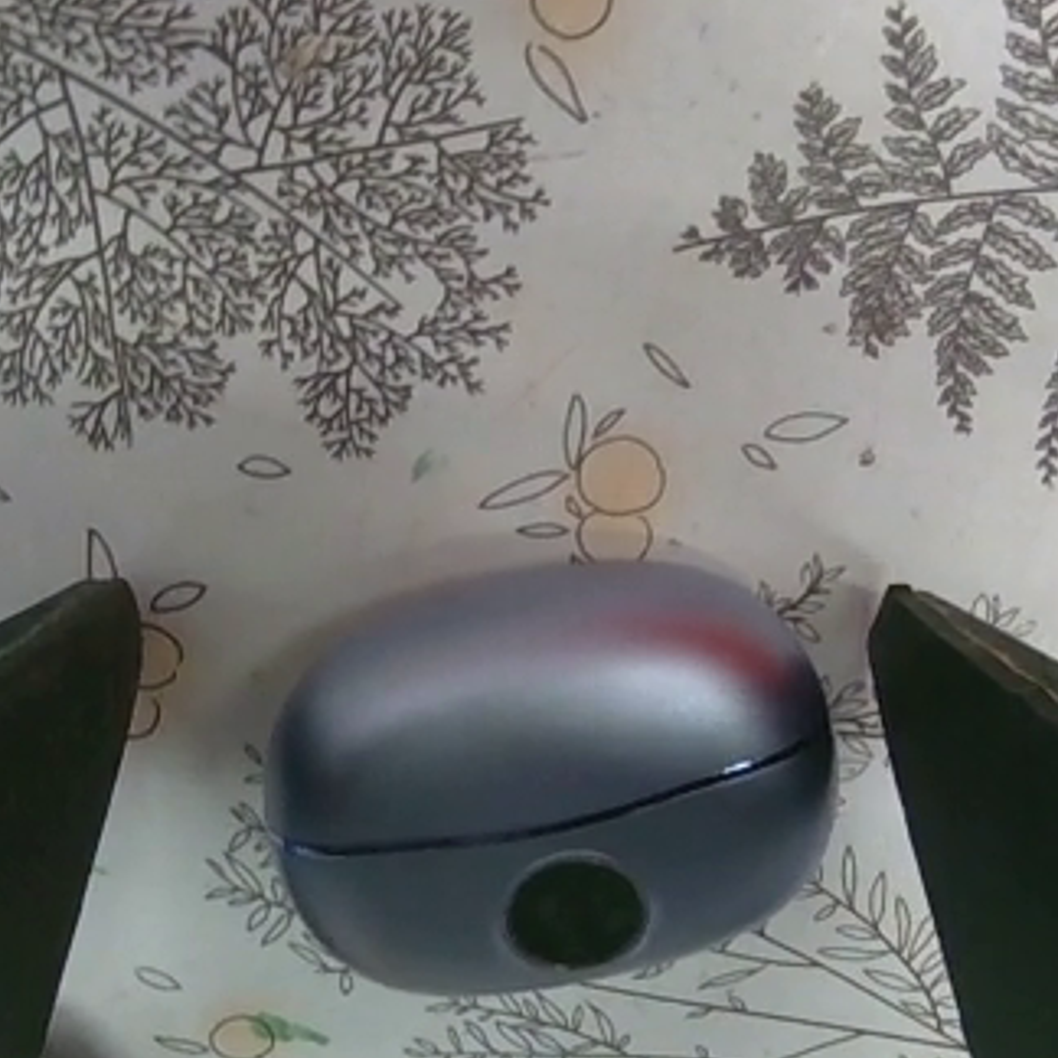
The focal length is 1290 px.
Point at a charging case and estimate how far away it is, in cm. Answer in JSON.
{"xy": [553, 772], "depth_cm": 12.9}
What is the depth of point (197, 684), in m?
0.155
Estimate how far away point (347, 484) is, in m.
0.148
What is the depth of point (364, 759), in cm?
13.0
